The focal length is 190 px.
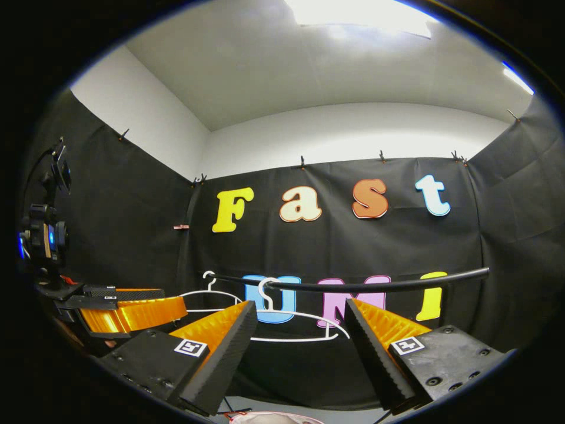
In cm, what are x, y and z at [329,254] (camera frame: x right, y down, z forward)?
(21.5, 22.2, 83.2)

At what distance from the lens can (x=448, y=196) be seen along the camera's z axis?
0.738 meters

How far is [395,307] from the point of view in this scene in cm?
61.8

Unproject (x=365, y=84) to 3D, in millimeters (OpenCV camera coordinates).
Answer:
(867, -1615, 1459)

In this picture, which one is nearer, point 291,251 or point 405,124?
point 291,251

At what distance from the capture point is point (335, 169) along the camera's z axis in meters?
1.047

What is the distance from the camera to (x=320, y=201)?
38.38 inches

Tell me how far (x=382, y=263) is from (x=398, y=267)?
0.260 ft

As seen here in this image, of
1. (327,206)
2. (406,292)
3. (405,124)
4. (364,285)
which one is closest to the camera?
(364,285)

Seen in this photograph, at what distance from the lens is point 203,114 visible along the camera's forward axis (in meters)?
1.937

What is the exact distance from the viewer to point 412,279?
2.124 feet

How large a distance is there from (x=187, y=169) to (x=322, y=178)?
56.11 inches

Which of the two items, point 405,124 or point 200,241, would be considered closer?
point 200,241

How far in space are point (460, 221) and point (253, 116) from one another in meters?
2.380

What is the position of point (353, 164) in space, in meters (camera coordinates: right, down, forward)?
(0.417, -0.328, 1.029)

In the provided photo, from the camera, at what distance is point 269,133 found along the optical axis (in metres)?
1.864

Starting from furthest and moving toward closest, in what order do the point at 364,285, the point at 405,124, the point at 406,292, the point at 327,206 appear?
the point at 405,124 → the point at 327,206 → the point at 406,292 → the point at 364,285

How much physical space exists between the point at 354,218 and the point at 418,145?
117.7 centimetres

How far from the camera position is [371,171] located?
0.971 m

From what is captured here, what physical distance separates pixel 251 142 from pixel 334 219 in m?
1.442

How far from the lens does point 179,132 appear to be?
164.0 centimetres

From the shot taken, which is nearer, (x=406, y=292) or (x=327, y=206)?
(x=406, y=292)

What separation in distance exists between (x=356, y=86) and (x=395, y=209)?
1733 mm
